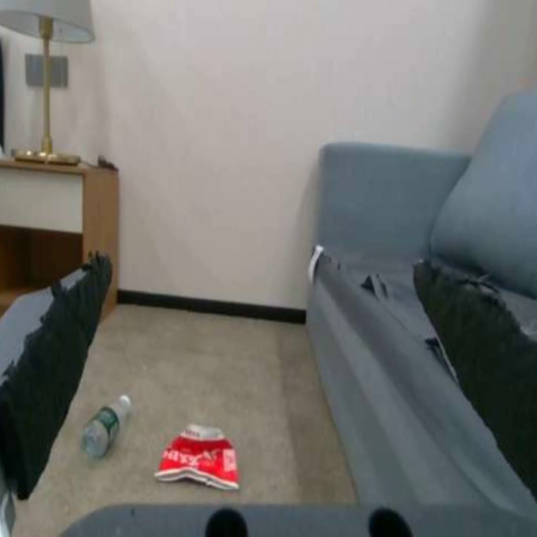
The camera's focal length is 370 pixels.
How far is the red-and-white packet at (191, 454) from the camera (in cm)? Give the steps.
Actual size ≈ 15.4 cm
Edges: (164, 451), (235, 460)
Size in pixels = √((235 − 164)² + (460 − 451)²) = 72 px
Distance = focal length × actual size ÷ size in pixels = 370 × 15.4 ÷ 72 = 79.1 cm
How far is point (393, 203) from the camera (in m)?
1.323
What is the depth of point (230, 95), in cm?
148.3
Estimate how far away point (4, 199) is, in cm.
123.4
